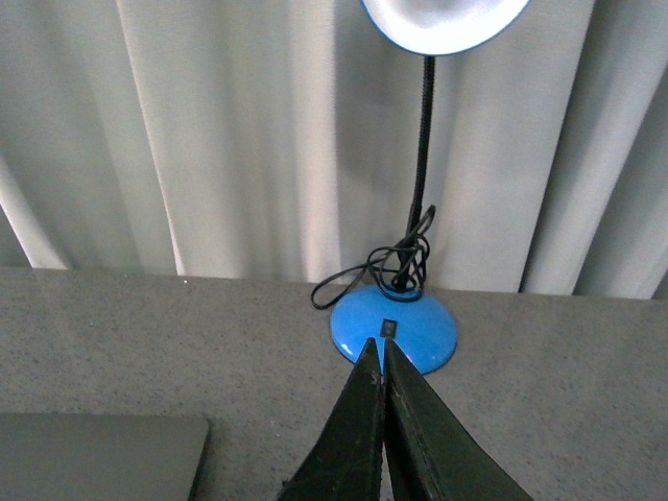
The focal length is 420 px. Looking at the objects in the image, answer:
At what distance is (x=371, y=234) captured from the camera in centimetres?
52.3

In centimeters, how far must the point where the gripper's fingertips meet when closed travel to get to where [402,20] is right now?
23.9

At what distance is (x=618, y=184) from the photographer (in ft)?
1.57

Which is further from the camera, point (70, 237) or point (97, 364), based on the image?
point (70, 237)

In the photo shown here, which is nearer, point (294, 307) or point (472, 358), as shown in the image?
point (472, 358)

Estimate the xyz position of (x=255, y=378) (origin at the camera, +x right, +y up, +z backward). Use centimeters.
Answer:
(-7.7, -11.9, -40.3)

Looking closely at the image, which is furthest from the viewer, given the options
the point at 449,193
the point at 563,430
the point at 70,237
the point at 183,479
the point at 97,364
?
the point at 70,237

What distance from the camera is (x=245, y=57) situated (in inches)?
16.55

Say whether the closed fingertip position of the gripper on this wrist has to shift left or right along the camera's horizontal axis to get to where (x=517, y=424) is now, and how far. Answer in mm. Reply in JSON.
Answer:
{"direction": "right", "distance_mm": 155}

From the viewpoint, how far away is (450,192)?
1.527ft

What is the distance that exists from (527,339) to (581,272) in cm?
15.2

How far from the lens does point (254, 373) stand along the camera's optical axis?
1.343ft

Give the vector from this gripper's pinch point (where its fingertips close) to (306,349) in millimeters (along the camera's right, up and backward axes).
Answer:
(-38, -76, -339)

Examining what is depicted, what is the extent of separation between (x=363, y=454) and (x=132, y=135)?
509 mm

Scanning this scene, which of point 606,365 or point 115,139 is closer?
point 606,365

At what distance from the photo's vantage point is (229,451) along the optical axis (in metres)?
0.34

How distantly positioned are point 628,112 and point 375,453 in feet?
1.51

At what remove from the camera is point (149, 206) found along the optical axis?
533 millimetres

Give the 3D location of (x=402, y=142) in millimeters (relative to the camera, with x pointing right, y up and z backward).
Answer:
(74, 123, -451)

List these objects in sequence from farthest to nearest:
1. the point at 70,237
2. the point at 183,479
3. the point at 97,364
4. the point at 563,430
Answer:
the point at 70,237 > the point at 97,364 > the point at 563,430 > the point at 183,479

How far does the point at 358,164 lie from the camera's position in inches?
17.88

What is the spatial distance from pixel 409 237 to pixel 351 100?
5.91 inches

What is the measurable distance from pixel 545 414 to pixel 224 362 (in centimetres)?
30.9

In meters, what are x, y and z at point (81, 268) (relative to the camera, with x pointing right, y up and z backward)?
(-0.350, -0.018, -0.572)

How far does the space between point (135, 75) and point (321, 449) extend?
17.00 inches

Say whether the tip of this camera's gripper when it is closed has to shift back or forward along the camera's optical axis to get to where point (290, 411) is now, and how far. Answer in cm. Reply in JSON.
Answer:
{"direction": "forward", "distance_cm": 27.2}

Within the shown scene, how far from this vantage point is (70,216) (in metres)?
0.53
